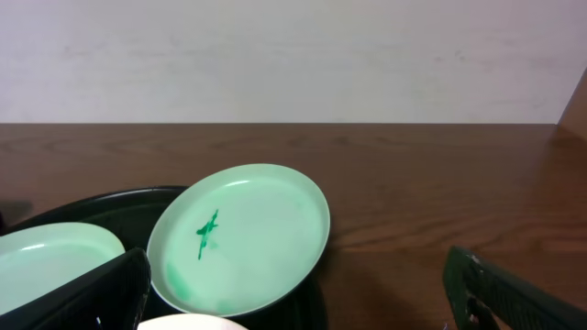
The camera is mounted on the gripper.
> How far back from the lens is the black tray at 123,211?
approximately 364 millimetres
> so is the black tray at 123,211 left of the tool tip or what
Reply YES or NO.
YES
